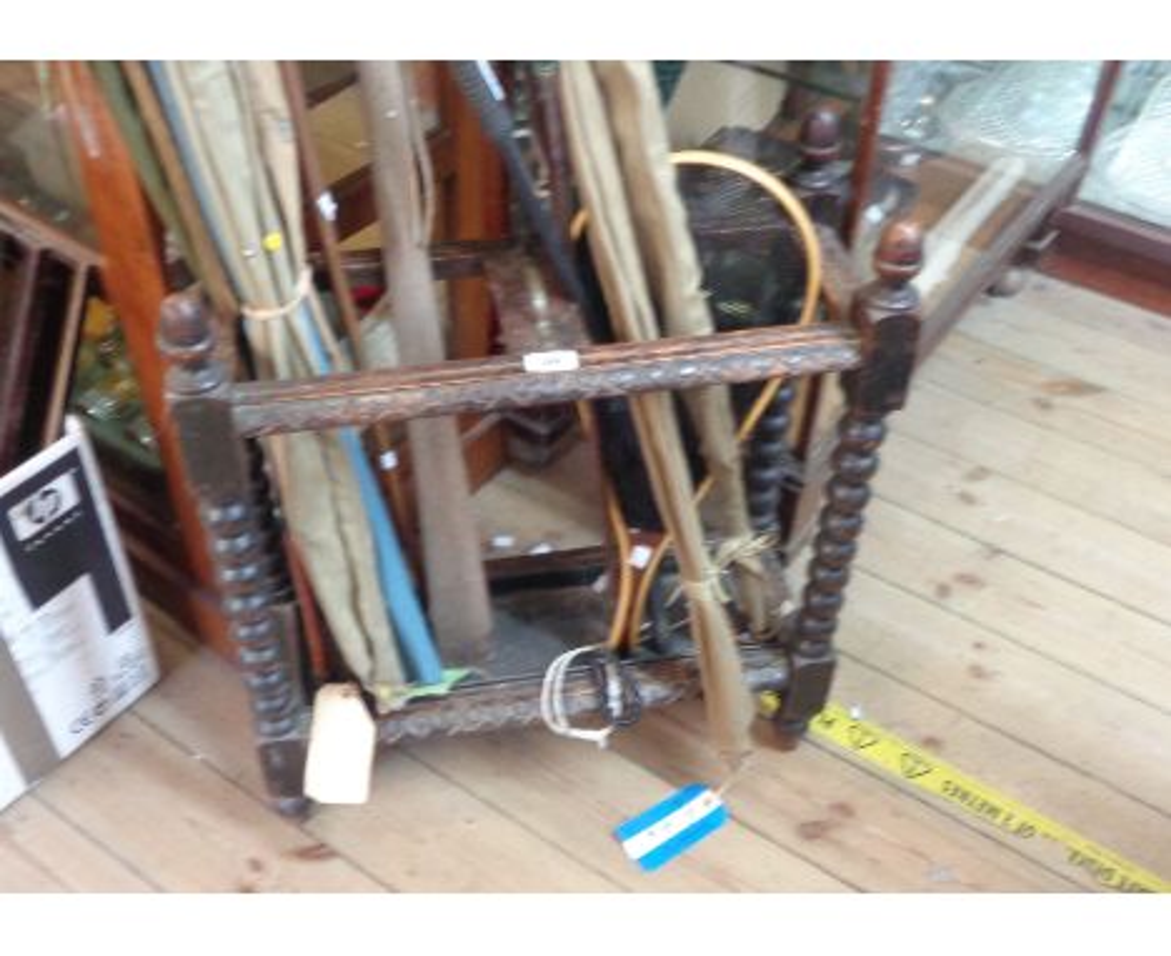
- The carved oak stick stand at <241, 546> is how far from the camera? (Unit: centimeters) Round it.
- About 190 cm.
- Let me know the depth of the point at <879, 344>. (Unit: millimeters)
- About 1855 mm.
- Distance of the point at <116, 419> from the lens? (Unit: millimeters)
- About 2349 mm.
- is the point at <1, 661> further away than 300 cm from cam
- No.
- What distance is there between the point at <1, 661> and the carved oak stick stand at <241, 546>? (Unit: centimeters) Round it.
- About 38 cm.
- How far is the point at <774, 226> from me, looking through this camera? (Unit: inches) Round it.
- About 80 in.
